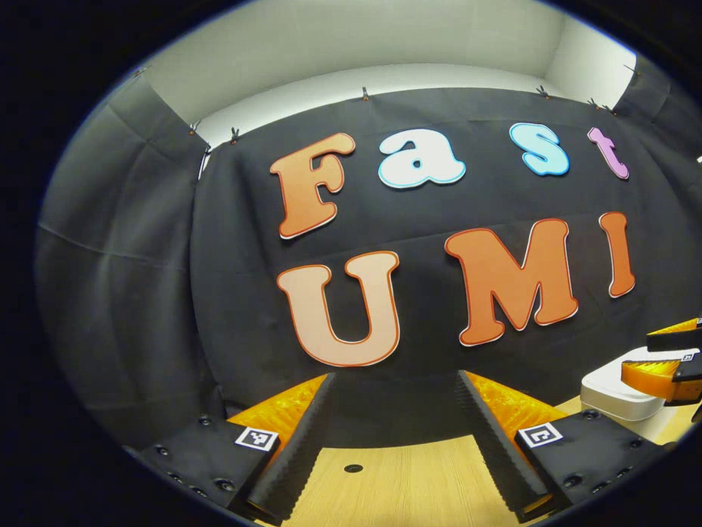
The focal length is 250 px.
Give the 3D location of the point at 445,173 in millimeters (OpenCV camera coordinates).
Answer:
(237, -272, 561)

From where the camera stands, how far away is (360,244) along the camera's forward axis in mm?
555

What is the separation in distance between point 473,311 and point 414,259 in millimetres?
188

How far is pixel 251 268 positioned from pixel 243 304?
0.11 meters

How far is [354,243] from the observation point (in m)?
0.56

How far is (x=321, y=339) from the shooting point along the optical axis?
1.708 ft

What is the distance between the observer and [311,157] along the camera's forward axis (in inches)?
26.05

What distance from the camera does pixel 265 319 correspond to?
563mm

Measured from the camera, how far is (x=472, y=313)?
0.47m

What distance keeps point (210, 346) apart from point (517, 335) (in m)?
0.82

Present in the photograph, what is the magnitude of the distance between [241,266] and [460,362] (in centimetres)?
61.1

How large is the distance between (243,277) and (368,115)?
0.69 meters

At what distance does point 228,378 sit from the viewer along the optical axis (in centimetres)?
54.9

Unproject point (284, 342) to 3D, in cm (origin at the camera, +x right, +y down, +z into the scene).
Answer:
(-16.7, 21.1, 54.0)

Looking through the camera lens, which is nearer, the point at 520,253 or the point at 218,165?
the point at 520,253

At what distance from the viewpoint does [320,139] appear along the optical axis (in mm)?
679

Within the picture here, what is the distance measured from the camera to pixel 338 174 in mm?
623

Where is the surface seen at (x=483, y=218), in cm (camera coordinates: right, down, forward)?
(31.3, -12.7, 50.8)

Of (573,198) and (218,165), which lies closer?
(573,198)

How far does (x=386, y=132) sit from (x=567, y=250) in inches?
25.51
